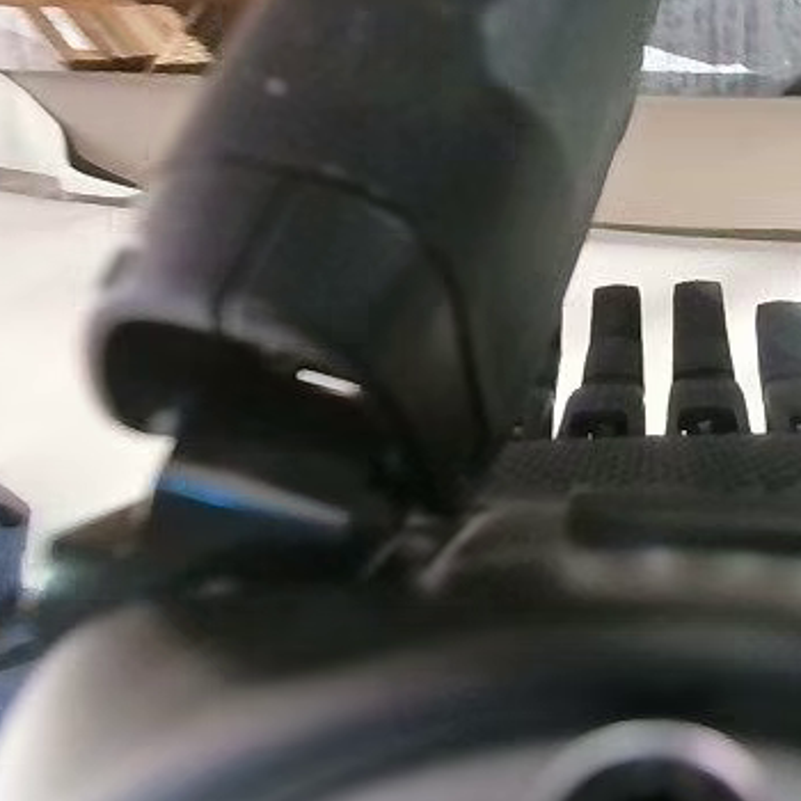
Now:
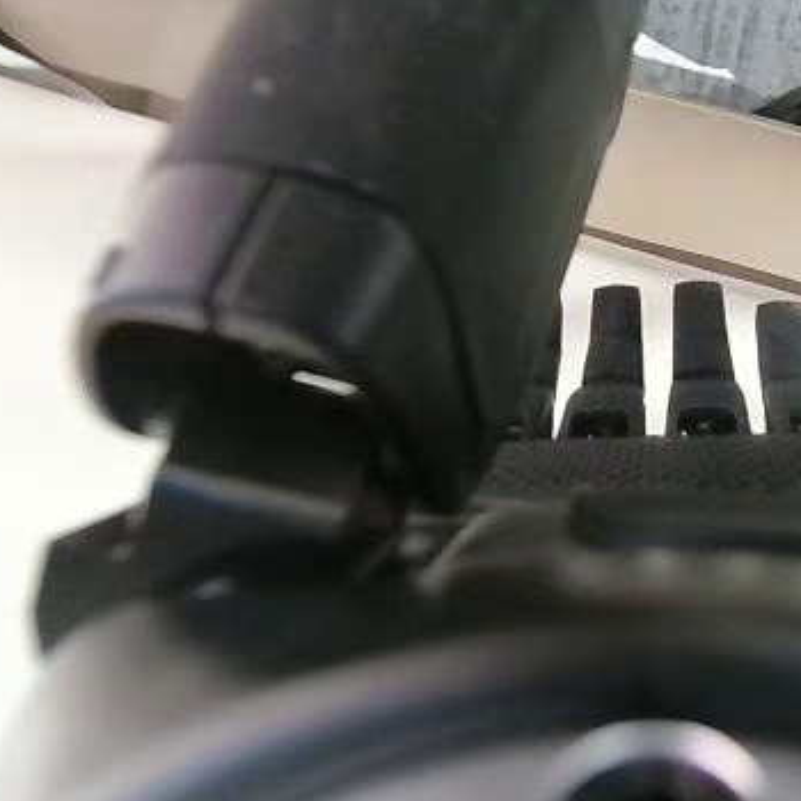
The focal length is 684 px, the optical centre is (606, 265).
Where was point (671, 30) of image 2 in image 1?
[678, 42]
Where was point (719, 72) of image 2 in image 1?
[732, 68]
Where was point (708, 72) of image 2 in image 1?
[721, 70]
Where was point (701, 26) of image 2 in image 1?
[705, 31]
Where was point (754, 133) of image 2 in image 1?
[787, 112]
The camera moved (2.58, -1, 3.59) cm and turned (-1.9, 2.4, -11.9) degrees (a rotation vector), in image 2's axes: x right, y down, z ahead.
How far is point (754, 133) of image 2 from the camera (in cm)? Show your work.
Match in image 1: (787, 112)
Lens distortion: small
With the camera's turn undone = (787, 112) rotated by (1.9, -2.4, 11.9) degrees = (788, 128)
Disparity in x = 788 − 754 = 34 px
Pixels from centre = 788 − 606 = 182 px
Depth = (focal length × move right − pixels from centre × move ahead) ÷ disparity = (684 × 2.58 − 182 × 3.59) ÷ 34 = (1764.72 − 653.38) ÷ 34 = 1111.34 ÷ 34 = 32.7 cm
